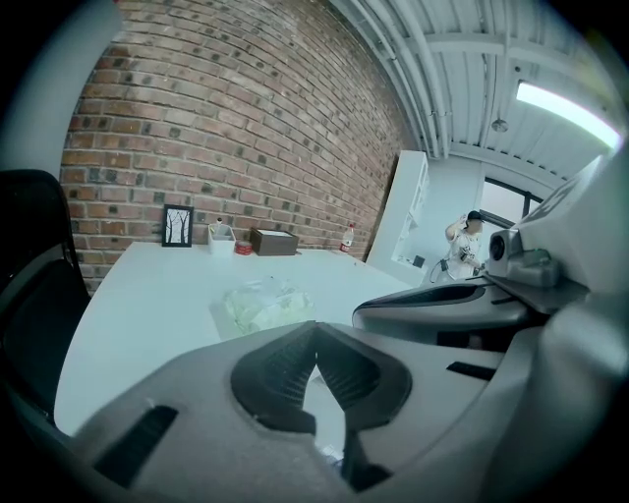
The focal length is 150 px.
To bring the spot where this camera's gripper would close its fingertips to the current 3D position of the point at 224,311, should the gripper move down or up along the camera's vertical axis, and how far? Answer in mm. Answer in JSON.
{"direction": "down", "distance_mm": 79}

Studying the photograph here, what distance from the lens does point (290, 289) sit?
0.305m

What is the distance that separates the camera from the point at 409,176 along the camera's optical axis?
124.1 cm

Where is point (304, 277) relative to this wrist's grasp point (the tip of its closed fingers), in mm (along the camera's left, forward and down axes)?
(44, 430, 50)

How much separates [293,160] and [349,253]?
96.1 cm

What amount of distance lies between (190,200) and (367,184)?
48.06 inches

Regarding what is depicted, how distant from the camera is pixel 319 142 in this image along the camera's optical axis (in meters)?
0.720

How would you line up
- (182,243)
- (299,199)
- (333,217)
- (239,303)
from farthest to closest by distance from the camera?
(333,217) > (299,199) > (182,243) > (239,303)

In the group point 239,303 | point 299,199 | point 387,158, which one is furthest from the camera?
point 387,158

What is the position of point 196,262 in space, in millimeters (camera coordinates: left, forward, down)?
(374, 398, 42)

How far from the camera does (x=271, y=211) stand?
0.704 m

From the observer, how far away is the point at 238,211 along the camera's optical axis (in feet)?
1.952

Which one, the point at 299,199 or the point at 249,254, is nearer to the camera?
the point at 249,254

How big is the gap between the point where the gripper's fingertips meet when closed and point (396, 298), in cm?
5.6

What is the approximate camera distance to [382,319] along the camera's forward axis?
0.264ft

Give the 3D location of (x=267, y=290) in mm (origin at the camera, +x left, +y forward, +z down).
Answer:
(91, 280, 81)

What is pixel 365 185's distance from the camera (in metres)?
1.146

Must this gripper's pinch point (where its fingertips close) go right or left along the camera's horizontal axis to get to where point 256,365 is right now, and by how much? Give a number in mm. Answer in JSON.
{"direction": "left", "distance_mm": 32}

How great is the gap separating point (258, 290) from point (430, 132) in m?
2.506

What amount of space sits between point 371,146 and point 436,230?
1.890 meters

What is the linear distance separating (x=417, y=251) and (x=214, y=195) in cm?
270.4

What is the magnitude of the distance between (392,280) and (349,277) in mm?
331

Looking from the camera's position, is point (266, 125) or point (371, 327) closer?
point (371, 327)

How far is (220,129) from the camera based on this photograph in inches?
16.19

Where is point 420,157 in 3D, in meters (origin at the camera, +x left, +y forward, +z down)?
(-1.062, 1.156, -0.921)

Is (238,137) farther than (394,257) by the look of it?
No

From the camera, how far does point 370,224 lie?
144.3 cm
